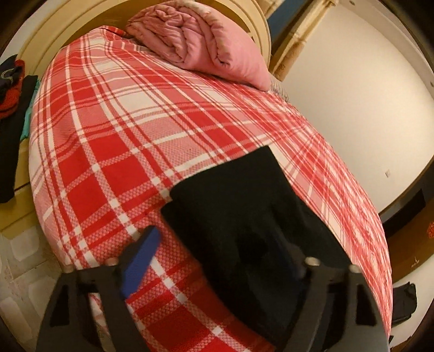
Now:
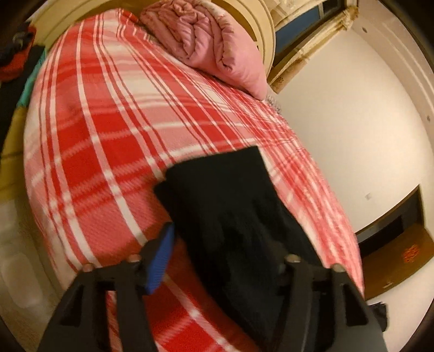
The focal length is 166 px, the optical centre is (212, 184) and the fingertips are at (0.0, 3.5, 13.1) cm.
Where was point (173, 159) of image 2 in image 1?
[179, 174]
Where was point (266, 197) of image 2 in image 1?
[283, 198]
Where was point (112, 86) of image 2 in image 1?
[106, 107]
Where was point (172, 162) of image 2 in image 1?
[178, 178]
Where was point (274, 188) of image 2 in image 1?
[291, 188]
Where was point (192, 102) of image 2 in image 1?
[194, 108]
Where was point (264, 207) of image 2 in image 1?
[282, 209]
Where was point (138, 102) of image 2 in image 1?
[136, 119]
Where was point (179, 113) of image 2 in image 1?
[181, 123]
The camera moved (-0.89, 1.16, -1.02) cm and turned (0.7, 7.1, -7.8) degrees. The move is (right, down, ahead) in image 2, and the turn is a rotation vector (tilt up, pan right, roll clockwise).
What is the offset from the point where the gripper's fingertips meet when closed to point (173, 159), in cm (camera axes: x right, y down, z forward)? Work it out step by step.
Same point in image 1: (179, 174)
Lens distortion: small
With the camera's turn undone = (179, 174) rotated by (-0.7, -7.1, 7.8) degrees = (159, 170)
Shift in x = 159 - 173 = -14 px
Pixels from centre = 159 - 212 = -53 px
Depth = (focal length · move right - pixels from centre · move ahead) / shift = (166 · (-0.89) - (-53) · (-1.02)) / (-14) = (-147.74 - 54.06) / (-14) = -201.8 / (-14) = 14.4 cm
Right of the camera = (x - centre x) · depth / focal length = (173 - 212) · 14.4 / 166 = -3.4 cm
Down from the camera = (y - centre y) · depth / focal length = (159 - 184) · 14.4 / 166 = -2.2 cm
From the fingertips = (right, down, depth) - fingertips = (-3.4, -2.2, 14.4) - (0.0, 3.5, 13.1) = (-3.4, -5.7, 1.3) cm
Between the fingers? no
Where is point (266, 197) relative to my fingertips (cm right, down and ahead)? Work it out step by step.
Same point in image 1: (283, 198)
Lens distortion: too large to triangulate
Depth ≈ 15.7 cm
Right of the camera ≈ 5.4 cm
Down from the camera ≈ 1.2 cm
From the fingertips = (right, down, depth) - fingertips = (5.4, 1.2, 15.7) - (0.0, 3.5, 13.1) = (5.4, -2.3, 2.6) cm
Between the fingers? no
